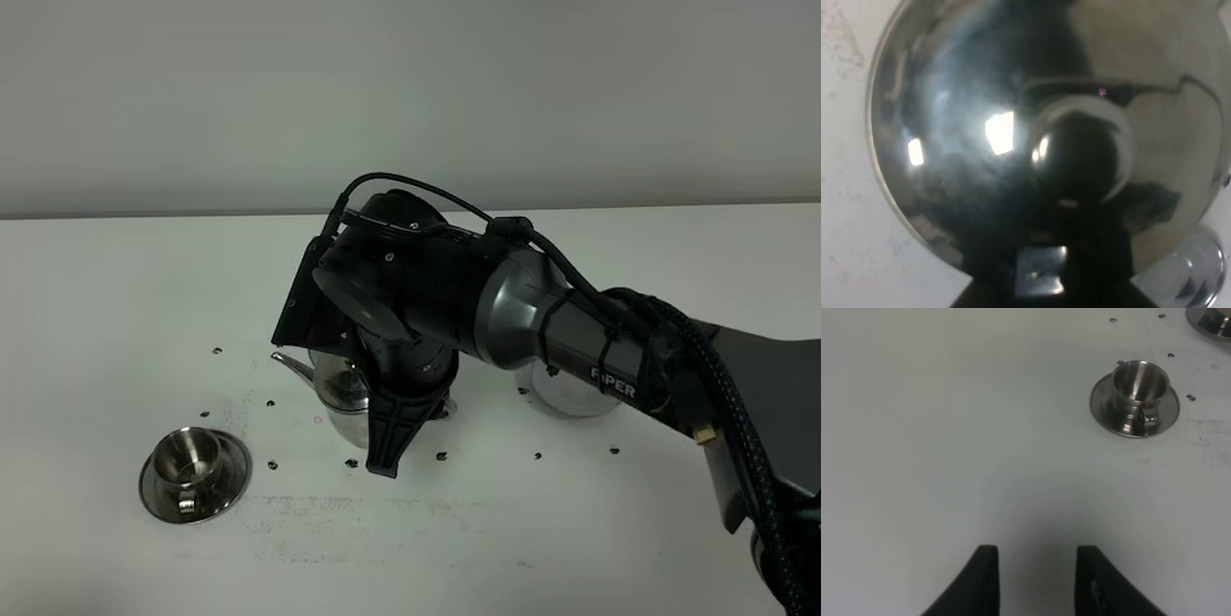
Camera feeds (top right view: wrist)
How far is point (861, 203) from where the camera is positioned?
0.216 m

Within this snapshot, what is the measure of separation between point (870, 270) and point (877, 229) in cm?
2.7

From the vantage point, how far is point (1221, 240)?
0.280 meters

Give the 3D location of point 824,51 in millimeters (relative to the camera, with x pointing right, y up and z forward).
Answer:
(-98, 50, 190)

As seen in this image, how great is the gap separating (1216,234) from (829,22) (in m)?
0.272

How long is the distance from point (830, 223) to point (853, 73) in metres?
0.083

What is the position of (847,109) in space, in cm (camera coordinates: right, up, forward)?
(-9.0, 2.3, 19.8)

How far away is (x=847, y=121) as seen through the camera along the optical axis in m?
0.199

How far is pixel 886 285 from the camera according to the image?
23.8 centimetres

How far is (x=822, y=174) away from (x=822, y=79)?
0.161ft

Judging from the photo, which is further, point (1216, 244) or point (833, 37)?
point (1216, 244)

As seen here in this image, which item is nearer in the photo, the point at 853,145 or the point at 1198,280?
the point at 853,145

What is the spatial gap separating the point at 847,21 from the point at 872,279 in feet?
0.474

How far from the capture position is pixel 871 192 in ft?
0.704

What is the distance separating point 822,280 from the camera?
22.3 centimetres

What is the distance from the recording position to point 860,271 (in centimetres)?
22.9

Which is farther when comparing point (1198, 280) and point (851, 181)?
point (1198, 280)

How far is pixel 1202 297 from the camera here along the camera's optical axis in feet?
0.968

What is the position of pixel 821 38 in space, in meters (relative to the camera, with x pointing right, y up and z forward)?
(-0.098, 0.055, 0.188)

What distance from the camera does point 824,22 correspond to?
0.609ft
